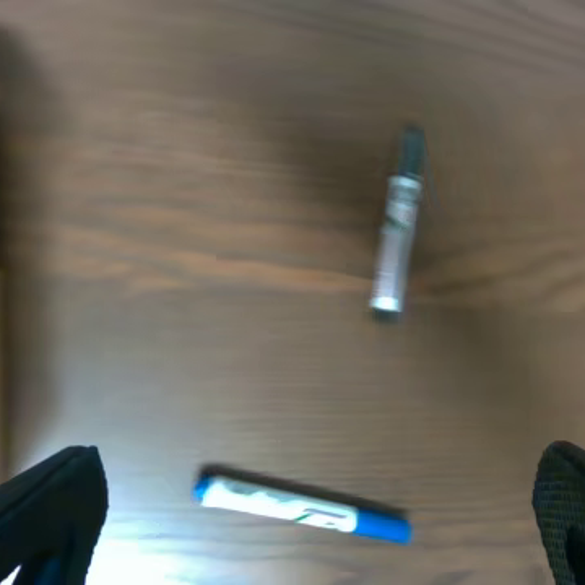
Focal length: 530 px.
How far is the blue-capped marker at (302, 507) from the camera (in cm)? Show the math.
Physical span ≈ 13.8 cm
Edge pixels: (195, 487), (411, 529)
Span in pixels = √((411 - 195)² + (529 - 487)²) = 220 px
Distance from the camera = focal length · physical span / span in pixels = 530 · 13.8 / 220 = 33.2 cm
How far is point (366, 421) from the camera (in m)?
0.35
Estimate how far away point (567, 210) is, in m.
0.41
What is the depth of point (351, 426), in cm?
34.9
